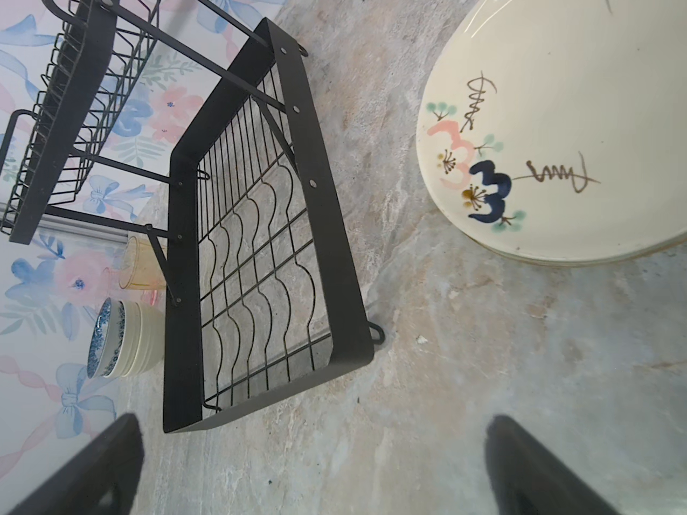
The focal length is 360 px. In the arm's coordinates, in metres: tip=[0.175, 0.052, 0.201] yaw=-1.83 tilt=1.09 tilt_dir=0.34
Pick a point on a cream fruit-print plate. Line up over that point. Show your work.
Cream fruit-print plate: at (635, 81)
Where the gripper would land: (543, 395)
Offset right in the picture ≈ 0.084 m
Offset up in the picture ≈ 0.157 m
Picture right, in the arm's axes = (cos(yaw), sin(yaw)) = (cos(-1.83), sin(-1.83)) = (-0.256, -0.967)
Picture up, in the arm's axes = (-sin(yaw), cos(yaw)) = (0.967, -0.256)
Move = offset right × picture right + offset up × picture up = 0.084 × (-0.256, -0.967) + 0.157 × (0.967, -0.256) = (0.130, -0.121) m
Goal = tip + move = (0.175, 0.052) + (0.130, -0.121) = (0.305, -0.069) m
Length of the move = √(0.130² + (-0.121)²) = 0.178 m
Lined up already (within 0.02 m)? 0.178 ≥ 0.02, so no
